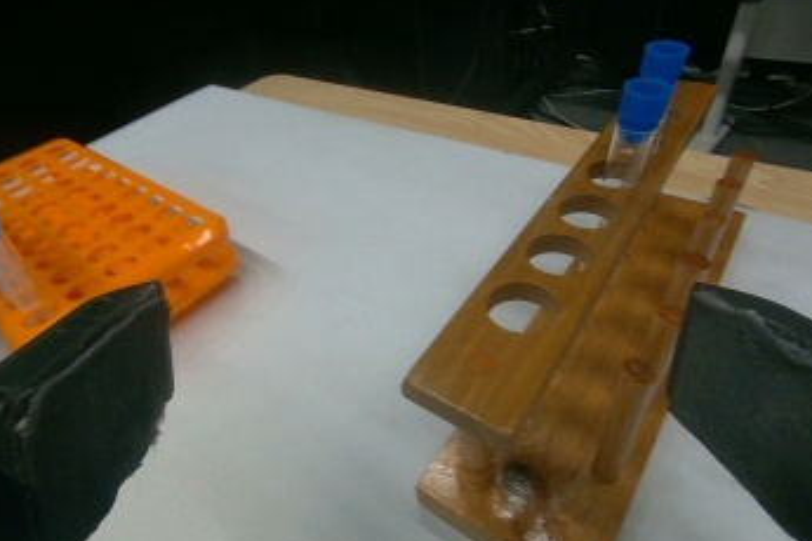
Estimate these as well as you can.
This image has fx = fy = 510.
[request] Could you tell me whether the blue cap at x=646, y=97 would fit into a gap 3 cm wide?
[reply] Yes
[request] Need depth of the orange rack at x=104, y=231 from the camera. Use centimeters. Tell me briefly.
[reply] 30.8 cm, roughly.
[request] depth of the blue cap at x=646, y=97
Use centimeters. Tell me briefly.
[reply] Maybe 17.9 cm.
